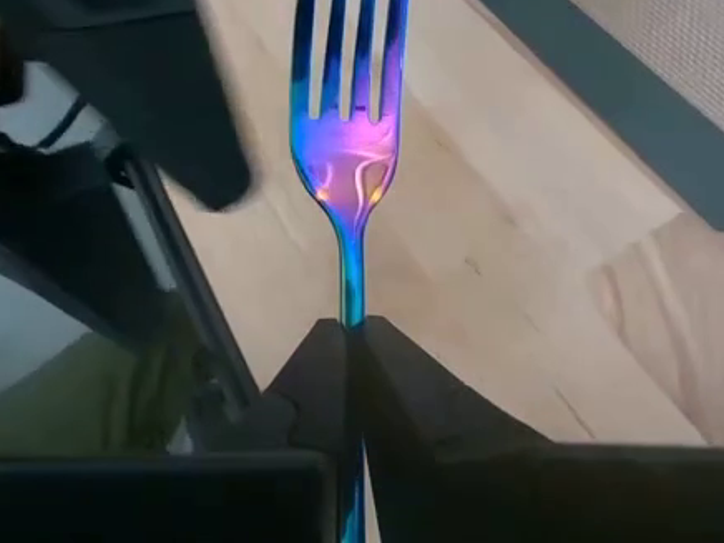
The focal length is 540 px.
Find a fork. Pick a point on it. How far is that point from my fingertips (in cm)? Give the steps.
Where the fingertips would meet: at (349, 340), depth ≈ 10.9 cm
Fork: at (344, 148), depth ≈ 11.4 cm
Forward = object depth - fingertip depth = 11.4 - 10.9 = 0.5 cm
Right of the fingertips ≈ -0.1 cm
Down from the fingertips ≈ -4.0 cm
Total distance = sqrt(forward^2 + right^2 + down^2) = sqrt(0.5^2 + (-0.1)^2 + (-4.0)^2) = 4.0 cm
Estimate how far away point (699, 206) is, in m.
0.194
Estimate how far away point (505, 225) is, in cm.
22.9
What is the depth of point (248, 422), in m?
0.065
